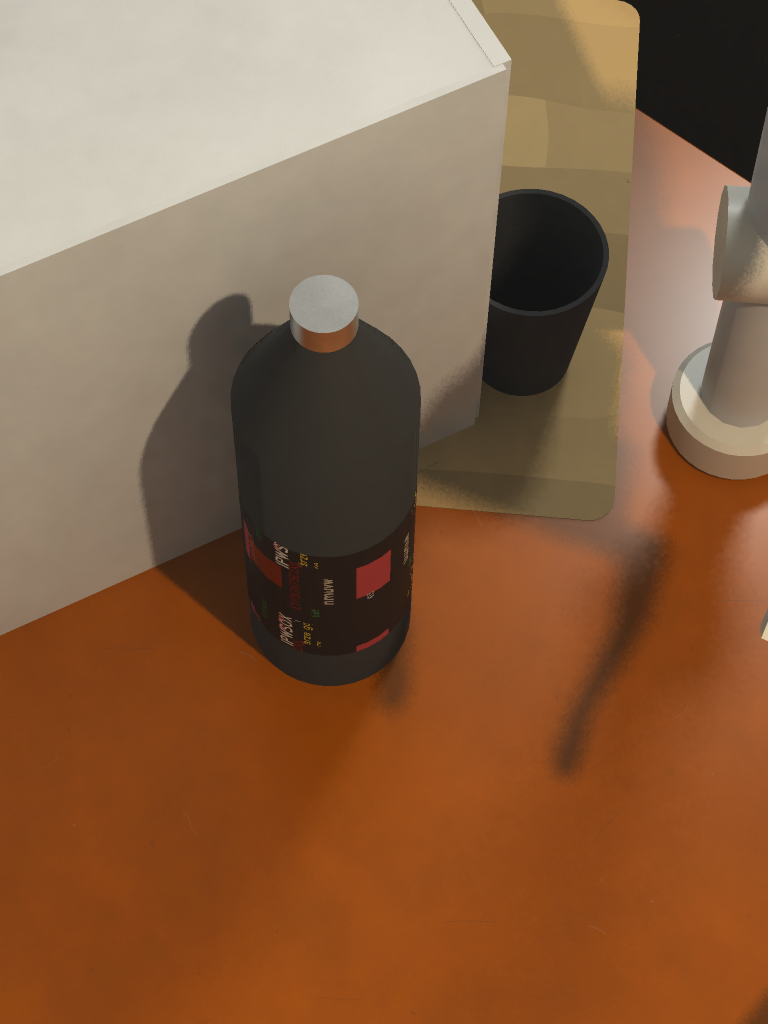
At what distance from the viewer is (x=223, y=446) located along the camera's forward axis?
3.997 ft

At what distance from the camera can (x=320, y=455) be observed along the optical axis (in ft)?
3.441

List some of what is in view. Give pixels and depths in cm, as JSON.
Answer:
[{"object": "cup", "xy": [540, 276], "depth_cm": 134.2}]

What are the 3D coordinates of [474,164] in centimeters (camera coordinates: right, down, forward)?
(4.3, -16.5, 110.9)

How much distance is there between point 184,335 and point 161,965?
1.067 feet

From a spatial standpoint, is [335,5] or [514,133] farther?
[514,133]

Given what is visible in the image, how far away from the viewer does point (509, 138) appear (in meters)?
1.434

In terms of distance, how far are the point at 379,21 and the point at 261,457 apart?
0.678ft

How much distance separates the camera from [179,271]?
1063 mm

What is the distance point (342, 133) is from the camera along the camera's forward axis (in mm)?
1037

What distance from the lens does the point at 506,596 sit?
50.72 inches

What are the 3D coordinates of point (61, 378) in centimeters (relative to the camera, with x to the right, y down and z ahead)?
(-15.1, -6.2, 109.0)

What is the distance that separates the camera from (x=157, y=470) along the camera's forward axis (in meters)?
1.206

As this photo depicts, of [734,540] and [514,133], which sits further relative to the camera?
[514,133]

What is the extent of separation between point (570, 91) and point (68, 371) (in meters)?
0.490

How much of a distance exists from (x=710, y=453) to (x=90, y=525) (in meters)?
0.348

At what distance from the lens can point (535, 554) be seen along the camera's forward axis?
4.267ft
